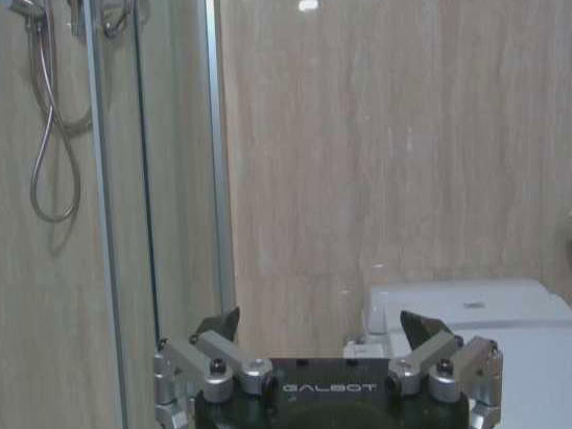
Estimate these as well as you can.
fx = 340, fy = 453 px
The scene depth at the point at <17, 293> is 105.3 centimetres.
In this image, the depth of the point at <553, 91> is roughly 86.0 centimetres.
The camera is separated from the point at <459, 75> by 89.5 centimetres.
As the crow flies, the point at <17, 293> to the point at <351, 112> is 106.4 centimetres.
From the viewpoint of this photo, the point at <362, 48> is 92.5 centimetres away.
Going straight from the point at <459, 75> to the point at <26, 132> covers 123.9 centimetres.
The distance between the camera and the point at <26, 132> comes out to 102.3 centimetres.
